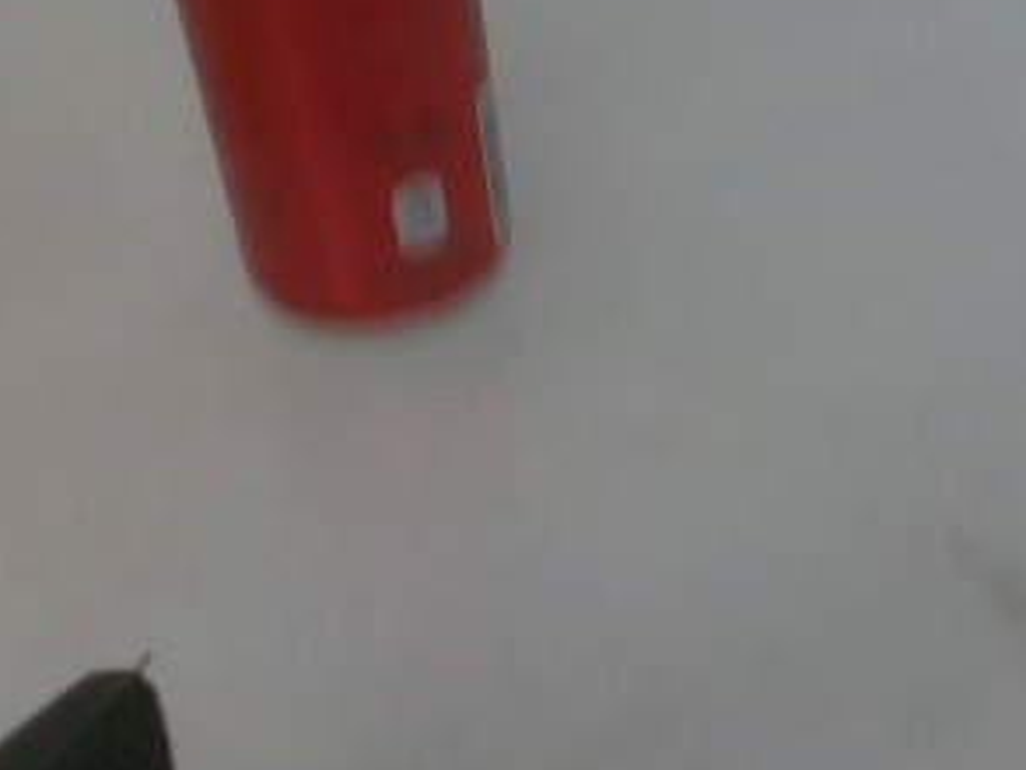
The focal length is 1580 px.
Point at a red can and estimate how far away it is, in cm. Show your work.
Pixel: (320, 26)
Opposite edges: (187, 40), (479, 1)
Span in the image = √((479 − 187)² + (40 − 1)²) = 295 px
Real span ≈ 5.2 cm
Distance from the camera = focal length × real span / span in the image = 1580 × 5.2 / 295 = 27.9 cm
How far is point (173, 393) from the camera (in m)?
0.318
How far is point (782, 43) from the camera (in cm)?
42.3
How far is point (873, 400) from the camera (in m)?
0.302
